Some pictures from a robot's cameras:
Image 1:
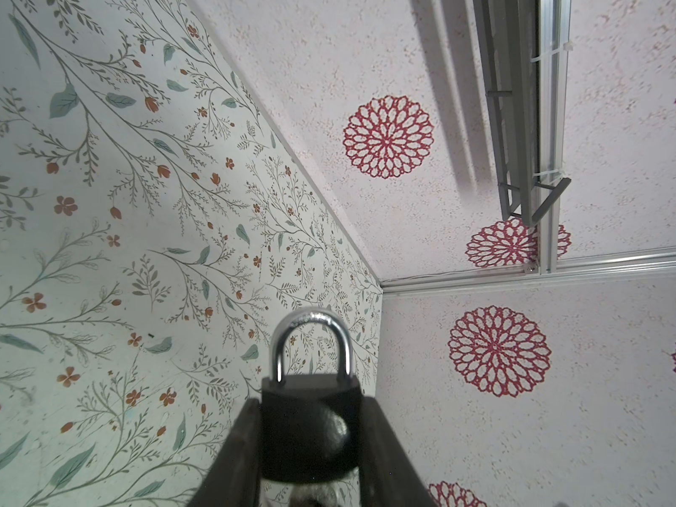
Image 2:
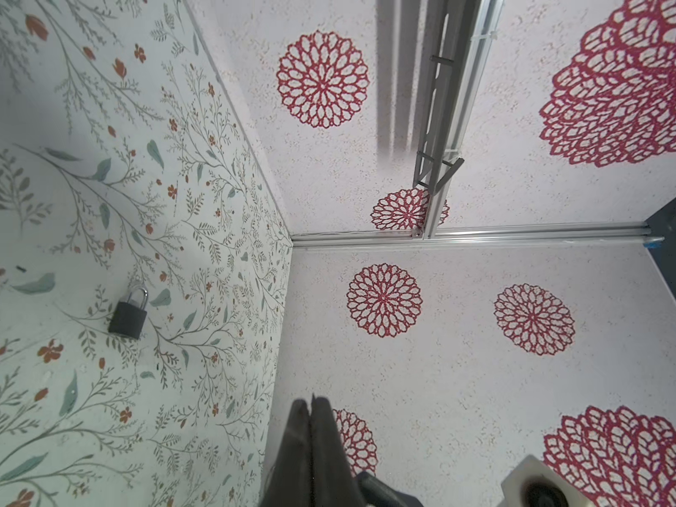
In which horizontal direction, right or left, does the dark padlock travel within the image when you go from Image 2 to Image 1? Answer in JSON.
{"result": "right"}
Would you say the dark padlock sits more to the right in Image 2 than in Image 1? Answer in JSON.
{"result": "no"}
